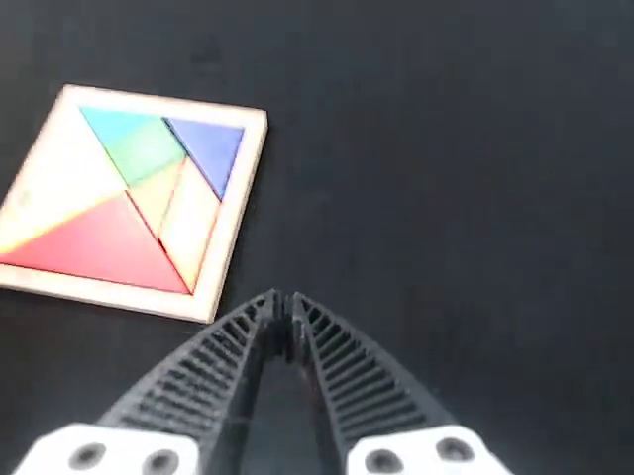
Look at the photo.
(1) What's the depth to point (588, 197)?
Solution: 0.224 meters.
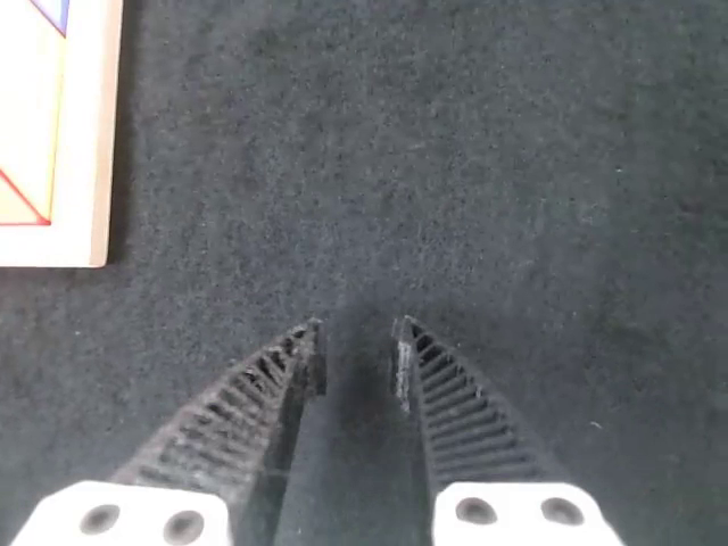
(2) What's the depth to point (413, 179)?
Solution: 0.135 meters.
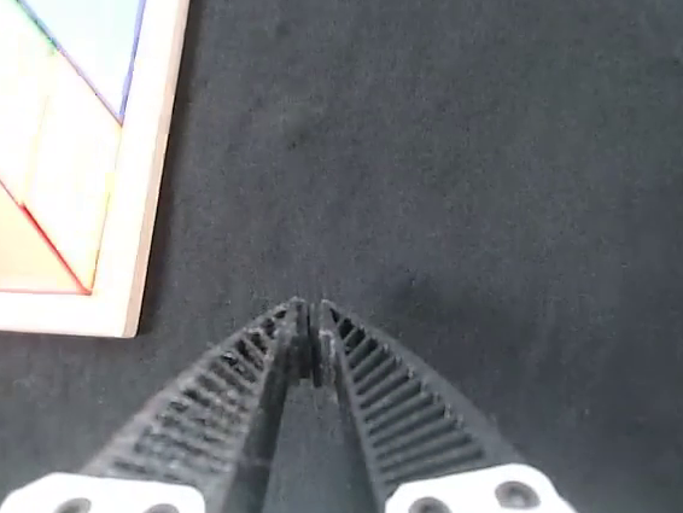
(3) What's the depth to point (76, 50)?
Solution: 0.168 meters.
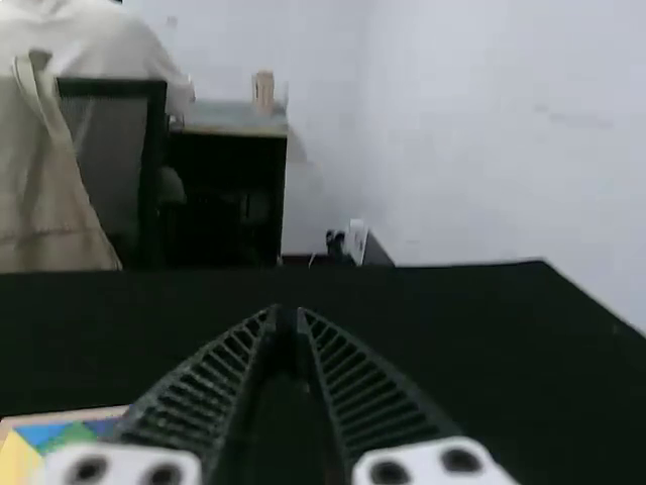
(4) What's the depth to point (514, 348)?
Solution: 0.471 meters.
